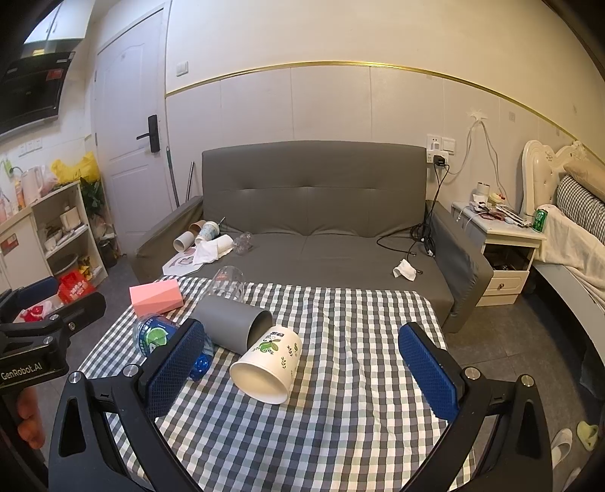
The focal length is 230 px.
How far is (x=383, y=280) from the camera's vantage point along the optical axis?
77.7 centimetres

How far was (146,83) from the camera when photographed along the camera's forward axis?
37.99 inches

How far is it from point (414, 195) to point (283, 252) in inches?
26.40

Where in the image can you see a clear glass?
(227, 282)

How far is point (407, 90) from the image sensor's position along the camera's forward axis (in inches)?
34.02

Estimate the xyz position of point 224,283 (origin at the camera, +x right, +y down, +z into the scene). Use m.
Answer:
(-0.126, 0.047, 0.359)

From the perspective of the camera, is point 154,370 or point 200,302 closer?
point 154,370

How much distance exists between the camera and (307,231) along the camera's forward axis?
3.712 ft

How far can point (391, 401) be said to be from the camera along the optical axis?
22.8 centimetres

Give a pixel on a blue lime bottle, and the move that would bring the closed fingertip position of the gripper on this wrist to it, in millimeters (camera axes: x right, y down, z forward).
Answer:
(159, 337), offset (-186, 71, 118)

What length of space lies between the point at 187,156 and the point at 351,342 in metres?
1.376

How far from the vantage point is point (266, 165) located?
107.3 centimetres

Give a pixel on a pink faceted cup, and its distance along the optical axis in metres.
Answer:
(156, 297), 0.347 metres

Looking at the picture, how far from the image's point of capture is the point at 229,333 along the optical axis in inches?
10.82

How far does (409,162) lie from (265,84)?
2.699 feet

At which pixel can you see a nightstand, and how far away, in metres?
[499,242], 0.779 metres

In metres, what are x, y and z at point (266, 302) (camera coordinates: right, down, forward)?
(-0.062, 0.085, 0.403)

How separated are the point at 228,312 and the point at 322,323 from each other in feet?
0.470

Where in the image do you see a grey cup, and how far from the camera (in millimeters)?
[231, 322], 277 millimeters

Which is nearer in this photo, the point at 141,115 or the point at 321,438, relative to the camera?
the point at 321,438

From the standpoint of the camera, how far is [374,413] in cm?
21.5
